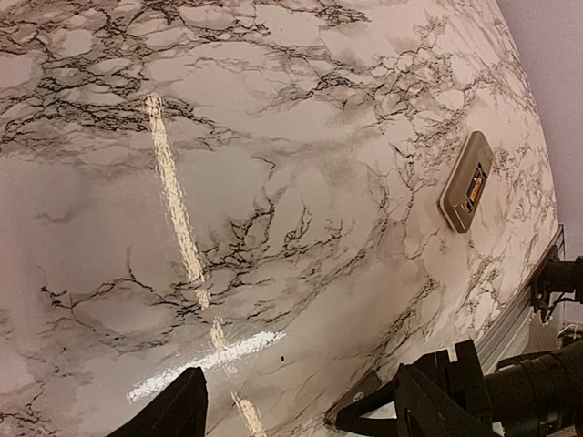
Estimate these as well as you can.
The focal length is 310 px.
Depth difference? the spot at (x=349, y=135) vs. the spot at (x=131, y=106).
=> 76 mm
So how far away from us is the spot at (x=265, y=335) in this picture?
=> 187 mm
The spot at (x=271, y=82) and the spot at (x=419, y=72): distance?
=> 183 mm
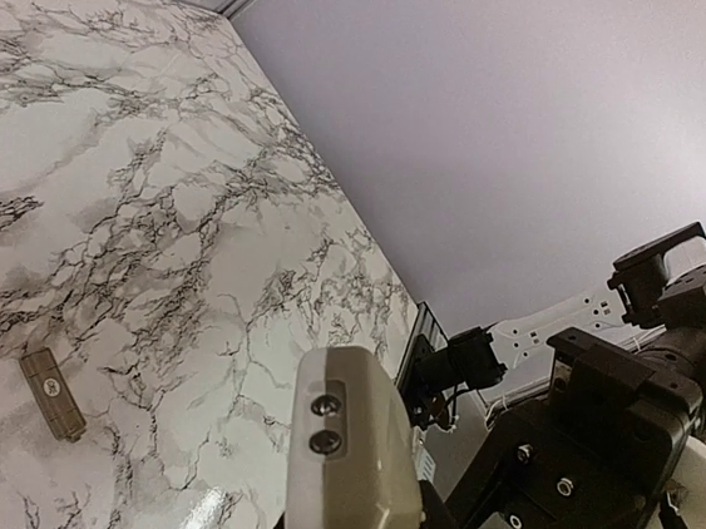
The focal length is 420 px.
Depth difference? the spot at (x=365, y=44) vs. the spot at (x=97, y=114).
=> 372 mm
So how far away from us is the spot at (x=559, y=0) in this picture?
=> 589 mm
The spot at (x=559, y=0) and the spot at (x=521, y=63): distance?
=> 147 mm
